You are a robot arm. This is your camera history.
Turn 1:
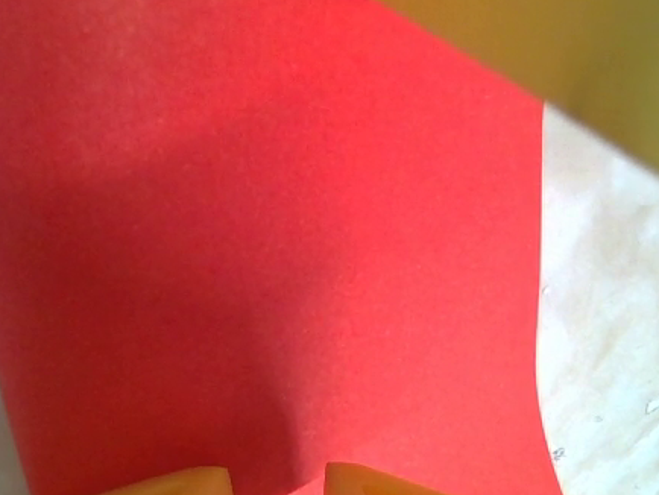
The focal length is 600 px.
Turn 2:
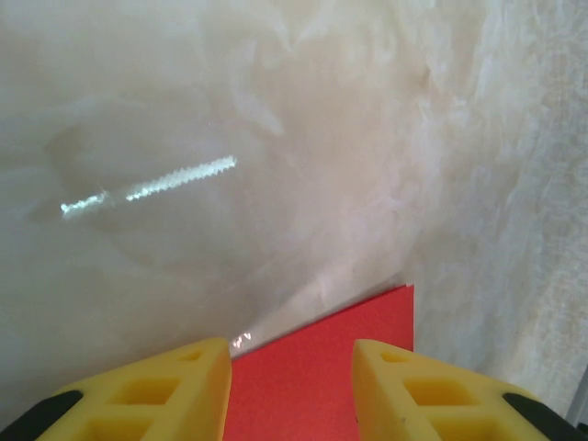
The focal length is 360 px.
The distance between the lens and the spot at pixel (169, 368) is 72 millimetres.
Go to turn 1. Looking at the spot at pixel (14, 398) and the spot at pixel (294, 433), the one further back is the spot at pixel (294, 433).
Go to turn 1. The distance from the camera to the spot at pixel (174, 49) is 69 millimetres.
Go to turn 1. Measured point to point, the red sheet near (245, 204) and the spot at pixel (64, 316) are 27 millimetres apart.
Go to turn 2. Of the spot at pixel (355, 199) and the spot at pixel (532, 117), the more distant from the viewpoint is the spot at pixel (532, 117).
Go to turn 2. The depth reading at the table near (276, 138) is 101 millimetres.
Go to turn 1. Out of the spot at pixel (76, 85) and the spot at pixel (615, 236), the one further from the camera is the spot at pixel (615, 236).
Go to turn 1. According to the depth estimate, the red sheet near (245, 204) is 79 millimetres from the camera.
